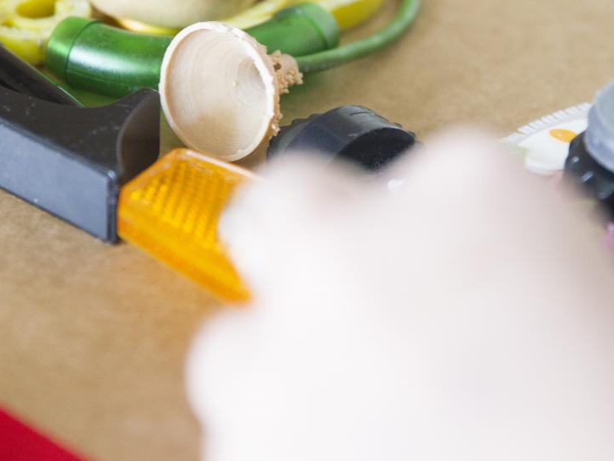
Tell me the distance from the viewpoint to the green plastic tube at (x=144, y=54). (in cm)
About 44.8 centimeters.
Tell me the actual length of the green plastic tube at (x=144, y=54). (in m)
About 0.066 meters.
